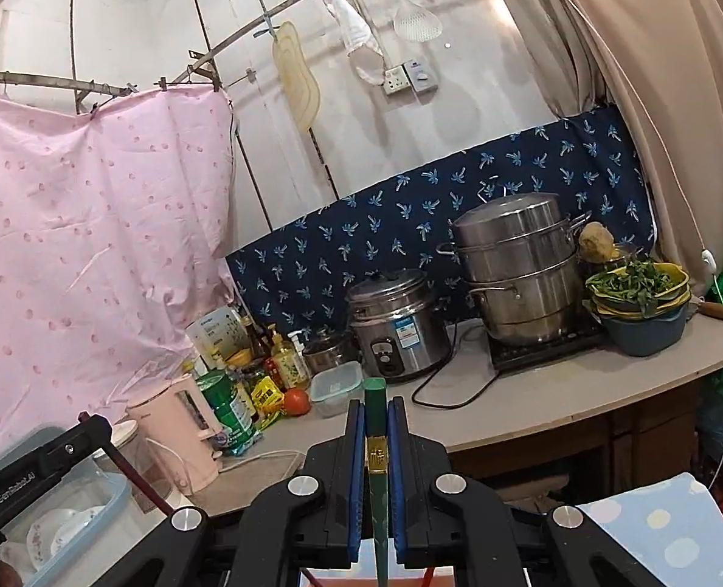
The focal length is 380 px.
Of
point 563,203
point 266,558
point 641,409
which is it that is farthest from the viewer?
point 563,203

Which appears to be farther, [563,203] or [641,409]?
[563,203]

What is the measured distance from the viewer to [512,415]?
0.652 meters

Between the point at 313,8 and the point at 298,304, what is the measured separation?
1.152m

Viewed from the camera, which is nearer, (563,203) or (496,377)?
(496,377)

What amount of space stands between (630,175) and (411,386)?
34.76 inches

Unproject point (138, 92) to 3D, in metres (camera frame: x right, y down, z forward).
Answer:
(-0.780, -0.714, 1.007)

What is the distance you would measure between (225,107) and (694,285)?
170.4 centimetres

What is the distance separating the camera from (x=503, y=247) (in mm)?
749

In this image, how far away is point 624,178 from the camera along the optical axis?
0.861m

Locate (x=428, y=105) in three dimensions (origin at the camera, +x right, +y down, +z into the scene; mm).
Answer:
(219, -637, 1144)

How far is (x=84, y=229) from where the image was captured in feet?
2.599

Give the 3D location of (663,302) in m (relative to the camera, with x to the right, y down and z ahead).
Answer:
(0.579, 0.007, 0.556)

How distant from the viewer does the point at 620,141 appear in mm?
866

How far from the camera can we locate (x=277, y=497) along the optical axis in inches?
2.68

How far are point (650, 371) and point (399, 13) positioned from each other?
3.735ft

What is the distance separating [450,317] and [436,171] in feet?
1.569

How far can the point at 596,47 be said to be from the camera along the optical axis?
2.471 feet

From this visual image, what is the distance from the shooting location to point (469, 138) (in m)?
1.143

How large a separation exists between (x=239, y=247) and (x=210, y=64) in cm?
77.8

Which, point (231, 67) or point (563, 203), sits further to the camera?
point (231, 67)

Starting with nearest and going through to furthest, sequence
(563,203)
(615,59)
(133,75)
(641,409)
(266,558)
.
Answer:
1. (266,558)
2. (641,409)
3. (615,59)
4. (563,203)
5. (133,75)

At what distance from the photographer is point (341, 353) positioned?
3.860 ft
